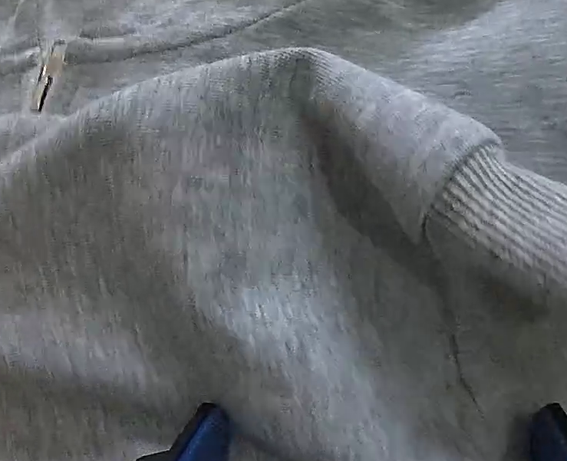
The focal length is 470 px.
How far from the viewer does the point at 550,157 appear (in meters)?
0.107

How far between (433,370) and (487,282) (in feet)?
0.078

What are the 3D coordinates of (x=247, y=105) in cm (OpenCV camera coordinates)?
(-0.9, -3.0, 11.0)

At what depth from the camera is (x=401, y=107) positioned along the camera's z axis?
0.097 metres

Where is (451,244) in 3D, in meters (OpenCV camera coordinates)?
(0.034, 0.002, 0.091)

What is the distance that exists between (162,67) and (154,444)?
10.6 centimetres

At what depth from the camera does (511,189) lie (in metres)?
0.086

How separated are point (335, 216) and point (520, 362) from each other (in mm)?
55

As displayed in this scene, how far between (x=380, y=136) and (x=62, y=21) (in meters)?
0.131

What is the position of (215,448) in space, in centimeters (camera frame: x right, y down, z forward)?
(-1.7, 4.9, 9.9)

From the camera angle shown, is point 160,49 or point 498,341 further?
point 160,49

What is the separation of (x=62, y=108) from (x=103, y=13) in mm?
36

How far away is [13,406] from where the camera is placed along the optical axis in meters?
0.118

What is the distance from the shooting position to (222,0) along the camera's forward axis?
137 mm

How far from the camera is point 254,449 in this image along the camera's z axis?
0.104 m

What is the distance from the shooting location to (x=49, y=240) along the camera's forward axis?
118mm

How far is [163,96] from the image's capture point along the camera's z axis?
111mm

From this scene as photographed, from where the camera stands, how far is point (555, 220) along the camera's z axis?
0.081 m

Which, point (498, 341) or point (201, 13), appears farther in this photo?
point (201, 13)

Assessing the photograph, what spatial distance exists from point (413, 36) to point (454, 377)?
0.314ft
